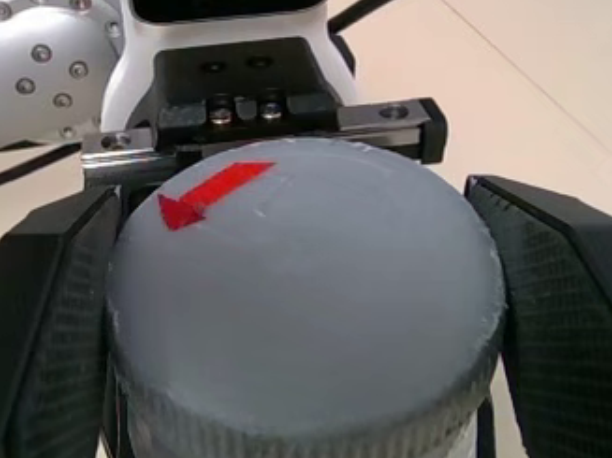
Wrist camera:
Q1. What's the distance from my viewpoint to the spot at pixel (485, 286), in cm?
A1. Around 9 centimeters.

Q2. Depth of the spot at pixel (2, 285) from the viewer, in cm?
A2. The camera is 7 centimeters from the spot at pixel (2, 285).

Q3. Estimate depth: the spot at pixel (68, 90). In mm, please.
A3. Roughly 219 millimeters.

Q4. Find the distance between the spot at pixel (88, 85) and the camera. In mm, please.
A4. Roughly 219 millimeters from the viewpoint.

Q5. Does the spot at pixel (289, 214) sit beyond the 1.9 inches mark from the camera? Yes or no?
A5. Yes.

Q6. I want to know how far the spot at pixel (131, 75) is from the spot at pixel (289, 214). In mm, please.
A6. ~82 millimeters

